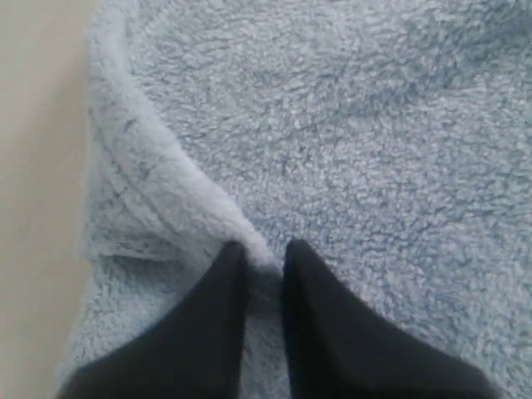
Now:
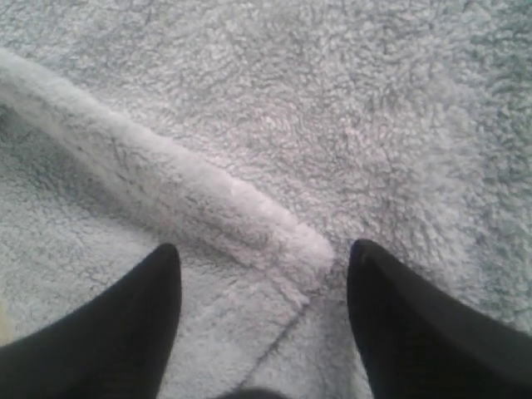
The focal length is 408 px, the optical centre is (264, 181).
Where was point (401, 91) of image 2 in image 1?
out of view
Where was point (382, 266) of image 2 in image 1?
on the gripper
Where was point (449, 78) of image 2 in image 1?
out of view
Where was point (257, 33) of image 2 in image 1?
[415, 299]
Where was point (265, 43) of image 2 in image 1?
[419, 313]
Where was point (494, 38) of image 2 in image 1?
out of view
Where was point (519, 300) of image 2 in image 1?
out of view
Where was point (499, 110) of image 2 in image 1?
out of view
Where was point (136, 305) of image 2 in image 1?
on the gripper
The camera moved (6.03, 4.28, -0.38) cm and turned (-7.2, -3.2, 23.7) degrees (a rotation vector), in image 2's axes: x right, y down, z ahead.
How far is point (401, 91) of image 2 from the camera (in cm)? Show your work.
Match in image 1: out of view, so can't triangulate
Estimated depth ≈ 11.6 cm
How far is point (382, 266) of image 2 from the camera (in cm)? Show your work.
Match in image 1: it moves with the camera, so can't triangulate
Estimated depth ≈ 9.8 cm
